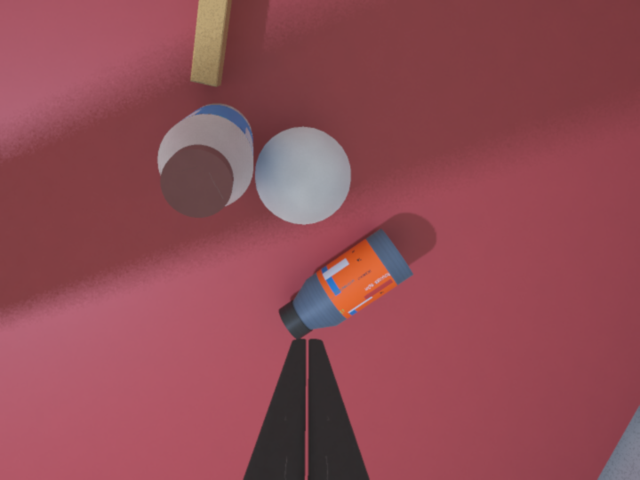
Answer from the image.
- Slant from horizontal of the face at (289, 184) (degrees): 23
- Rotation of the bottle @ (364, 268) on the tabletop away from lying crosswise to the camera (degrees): 34
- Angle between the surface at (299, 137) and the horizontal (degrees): 63
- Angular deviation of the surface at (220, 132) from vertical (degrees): 22
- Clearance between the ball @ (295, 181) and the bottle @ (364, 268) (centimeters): 4.2
